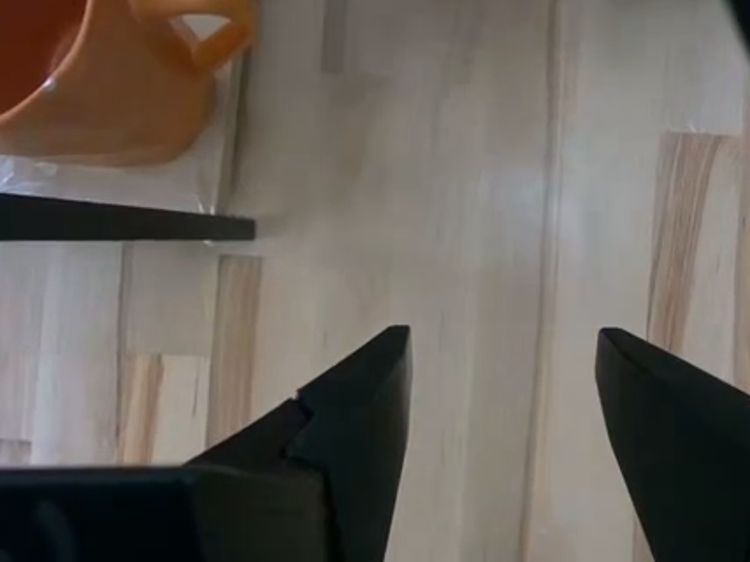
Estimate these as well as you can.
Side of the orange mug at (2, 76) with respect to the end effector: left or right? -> left
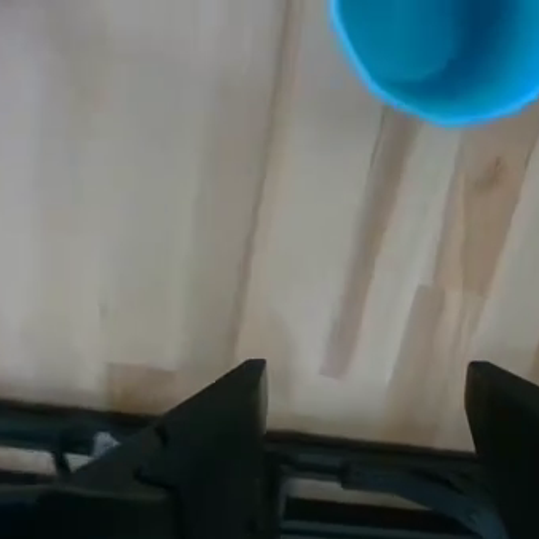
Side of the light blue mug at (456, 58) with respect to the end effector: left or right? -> right
